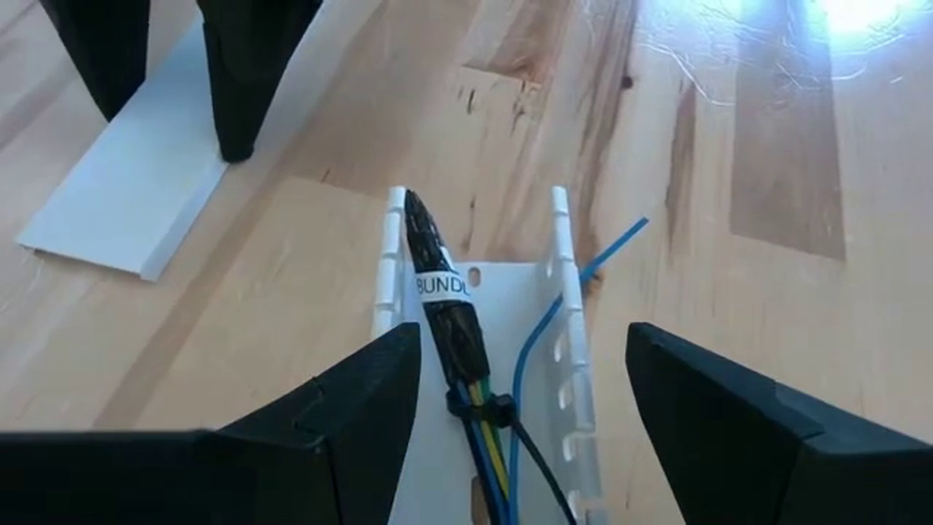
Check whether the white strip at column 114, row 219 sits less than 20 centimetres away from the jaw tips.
Yes

